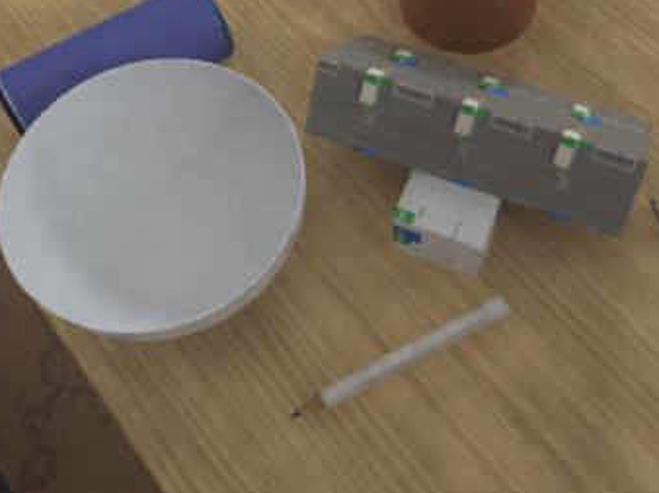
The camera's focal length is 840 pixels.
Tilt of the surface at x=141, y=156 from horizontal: 41 deg
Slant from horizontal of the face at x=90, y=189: 44 deg
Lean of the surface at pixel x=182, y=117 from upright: 38 deg
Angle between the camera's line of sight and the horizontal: 67 deg
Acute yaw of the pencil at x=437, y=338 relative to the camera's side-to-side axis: 26 deg
